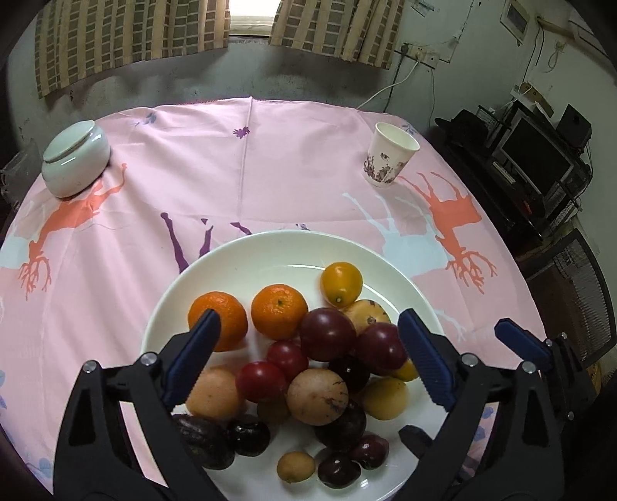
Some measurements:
farther from viewpoint point [418, 107] vs point [364, 217]:
point [418, 107]
depth excess of point [366, 222] over point [327, 404] (cm):
17.5
the paper cup located at [389, 154]–the pink tablecloth located at [292, 173] distance (cm):
14.0
the pink tablecloth located at [292, 173] camera range (cm):
32.7
the paper cup located at [389, 154] z-depth (cm):
29.9
estimated depth of point [464, 94] (cm):
87.7
point [390, 106] z distance from camera (cm):
93.7
